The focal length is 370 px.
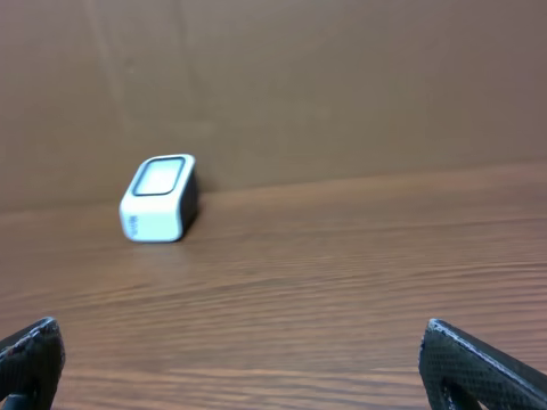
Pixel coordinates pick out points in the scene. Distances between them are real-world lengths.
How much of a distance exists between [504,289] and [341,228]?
0.187 m

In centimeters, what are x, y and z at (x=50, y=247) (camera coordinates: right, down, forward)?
(-35.1, 6.8, 55.0)

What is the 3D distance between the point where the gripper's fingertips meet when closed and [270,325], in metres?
0.269

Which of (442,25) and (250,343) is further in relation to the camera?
(442,25)

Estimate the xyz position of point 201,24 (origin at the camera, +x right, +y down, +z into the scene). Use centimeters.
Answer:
(-10.9, -27.2, 54.5)

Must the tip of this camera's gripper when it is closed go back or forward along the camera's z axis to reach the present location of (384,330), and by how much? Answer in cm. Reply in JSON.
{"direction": "forward", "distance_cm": 23.6}

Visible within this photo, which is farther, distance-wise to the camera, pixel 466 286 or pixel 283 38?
pixel 283 38

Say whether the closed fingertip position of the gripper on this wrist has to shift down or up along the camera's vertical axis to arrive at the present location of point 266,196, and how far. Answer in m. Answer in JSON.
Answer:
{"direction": "up", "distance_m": 0.049}

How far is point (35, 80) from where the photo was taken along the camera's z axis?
1.967 ft

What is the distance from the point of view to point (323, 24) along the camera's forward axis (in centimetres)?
53.3

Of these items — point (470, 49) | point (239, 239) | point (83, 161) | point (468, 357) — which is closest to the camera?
point (468, 357)

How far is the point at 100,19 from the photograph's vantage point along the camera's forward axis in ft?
1.806

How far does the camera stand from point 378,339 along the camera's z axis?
0.322 m

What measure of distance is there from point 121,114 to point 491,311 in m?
0.585

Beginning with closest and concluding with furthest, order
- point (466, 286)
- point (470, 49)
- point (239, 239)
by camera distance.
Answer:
point (466, 286) < point (239, 239) < point (470, 49)

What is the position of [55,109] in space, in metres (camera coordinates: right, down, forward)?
(-0.387, -0.169, 0.619)

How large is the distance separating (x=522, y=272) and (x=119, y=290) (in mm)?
428

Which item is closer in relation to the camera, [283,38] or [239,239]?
[239,239]

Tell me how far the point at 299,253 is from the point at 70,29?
505 millimetres

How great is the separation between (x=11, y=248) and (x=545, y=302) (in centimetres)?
69.9

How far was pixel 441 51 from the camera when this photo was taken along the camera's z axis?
1.767 ft

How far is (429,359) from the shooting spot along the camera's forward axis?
95 mm

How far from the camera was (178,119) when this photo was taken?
0.610 metres

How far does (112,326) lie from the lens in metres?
0.373

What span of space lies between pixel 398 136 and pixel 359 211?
156mm

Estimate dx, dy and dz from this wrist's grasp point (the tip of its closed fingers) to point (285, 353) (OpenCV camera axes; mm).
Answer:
(19, 93, 225)

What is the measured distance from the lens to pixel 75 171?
0.668 meters
